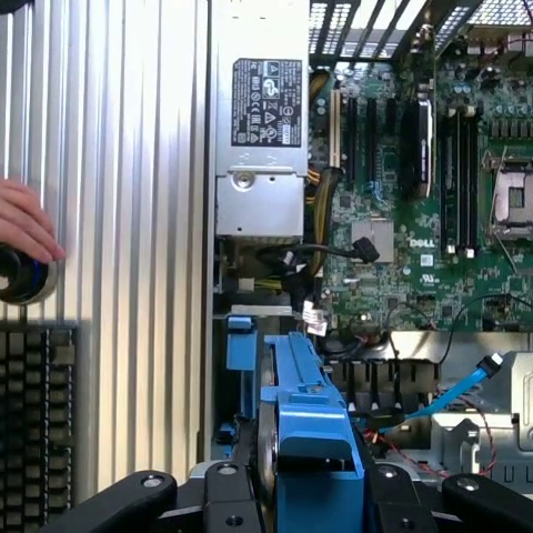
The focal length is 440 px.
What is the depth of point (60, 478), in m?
0.44
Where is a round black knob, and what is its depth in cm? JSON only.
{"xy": [12, 274], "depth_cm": 42.6}
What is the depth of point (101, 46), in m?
0.49
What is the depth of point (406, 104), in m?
0.46
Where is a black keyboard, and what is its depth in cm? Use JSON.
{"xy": [11, 412], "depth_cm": 44.3}
